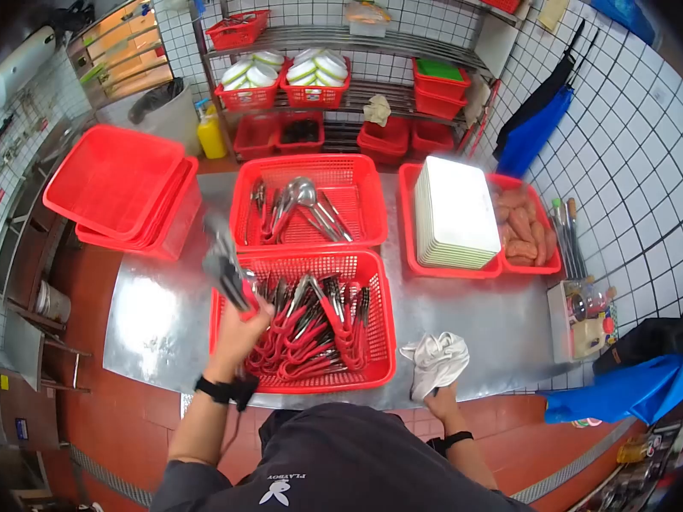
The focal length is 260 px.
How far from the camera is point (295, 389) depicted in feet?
1.712

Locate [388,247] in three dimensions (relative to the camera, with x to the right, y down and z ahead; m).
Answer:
(0.149, -0.028, 0.822)

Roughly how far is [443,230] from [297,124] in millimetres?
1895

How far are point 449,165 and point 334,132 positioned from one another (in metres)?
1.881

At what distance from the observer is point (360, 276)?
2.373 feet

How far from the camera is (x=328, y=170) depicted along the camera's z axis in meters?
0.883

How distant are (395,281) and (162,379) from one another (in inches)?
30.90

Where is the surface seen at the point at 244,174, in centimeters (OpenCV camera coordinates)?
(-31.0, -26.6, 77.7)

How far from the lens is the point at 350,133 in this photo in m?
2.319

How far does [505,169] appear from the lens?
1269 millimetres

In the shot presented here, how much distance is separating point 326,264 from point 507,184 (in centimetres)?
82.2

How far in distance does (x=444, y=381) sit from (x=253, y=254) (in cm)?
59.5

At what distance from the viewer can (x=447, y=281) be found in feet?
2.617

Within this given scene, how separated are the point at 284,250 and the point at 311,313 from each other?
0.180 metres

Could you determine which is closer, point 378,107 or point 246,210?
point 246,210

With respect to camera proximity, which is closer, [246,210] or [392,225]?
[246,210]

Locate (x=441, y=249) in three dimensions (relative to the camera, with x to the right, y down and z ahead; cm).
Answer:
(25.1, -1.8, 62.4)

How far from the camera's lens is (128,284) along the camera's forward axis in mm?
708

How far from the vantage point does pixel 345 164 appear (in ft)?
2.934

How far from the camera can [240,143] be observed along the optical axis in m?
2.026

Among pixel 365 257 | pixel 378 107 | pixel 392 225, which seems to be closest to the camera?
pixel 365 257

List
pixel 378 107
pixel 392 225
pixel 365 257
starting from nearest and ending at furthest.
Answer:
pixel 365 257 < pixel 392 225 < pixel 378 107
